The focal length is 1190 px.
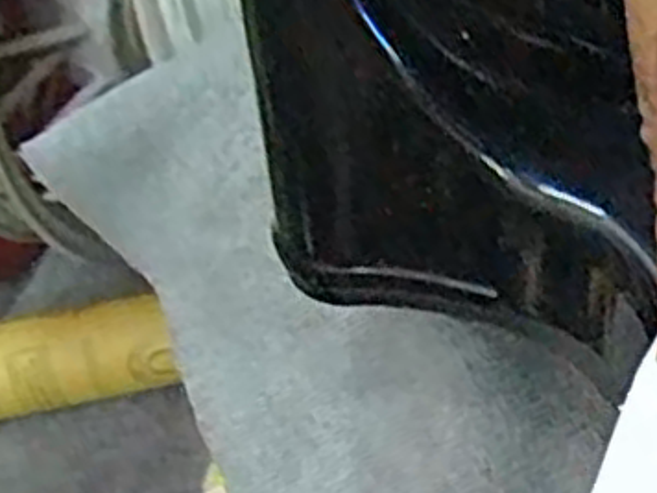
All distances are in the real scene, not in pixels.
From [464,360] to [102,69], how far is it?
1.896 ft

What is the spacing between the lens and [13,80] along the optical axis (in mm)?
761

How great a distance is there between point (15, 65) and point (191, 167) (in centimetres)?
45.8

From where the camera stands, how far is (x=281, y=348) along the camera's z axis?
12.38 inches

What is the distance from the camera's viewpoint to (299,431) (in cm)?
31.0

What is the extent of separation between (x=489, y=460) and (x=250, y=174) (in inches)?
4.04

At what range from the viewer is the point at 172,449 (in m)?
0.806

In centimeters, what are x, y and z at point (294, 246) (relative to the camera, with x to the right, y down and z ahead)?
(-0.7, 0.0, 24.4)

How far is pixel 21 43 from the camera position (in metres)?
0.749

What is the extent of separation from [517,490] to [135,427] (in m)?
0.584

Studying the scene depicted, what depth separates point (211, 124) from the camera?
0.329 meters

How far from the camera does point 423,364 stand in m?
0.283

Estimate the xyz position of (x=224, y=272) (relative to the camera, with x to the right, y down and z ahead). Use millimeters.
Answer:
(-28, 7, 329)

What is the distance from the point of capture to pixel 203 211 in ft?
1.092

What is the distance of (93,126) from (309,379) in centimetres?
9.9

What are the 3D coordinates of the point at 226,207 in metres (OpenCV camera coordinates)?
(-0.027, -0.010, 0.326)

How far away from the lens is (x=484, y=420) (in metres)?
0.275
